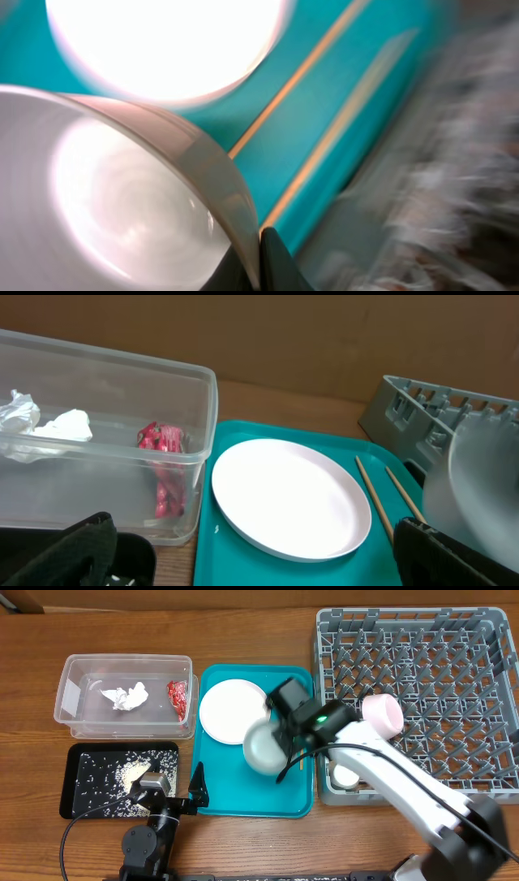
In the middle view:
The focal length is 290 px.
<question>Estimate the camera's range to the wrapper near x=160, y=455. [mm] A rough figure will do. Reply in plain English.</question>
<answer>The wrapper near x=160, y=455 sits about 208mm away.</answer>
<question>Straight-line distance, gripper fingertips to the plate near x=291, y=496 in mm? A rough figure will do. Reply in plain English.</question>
<answer>roughly 261mm</answer>
<question>how far is the wrapper near x=160, y=455 off the gripper centerline, left or right in mm? A rough figure will do. Reply in plain English.</question>
<answer>Just about 68mm to the left.</answer>
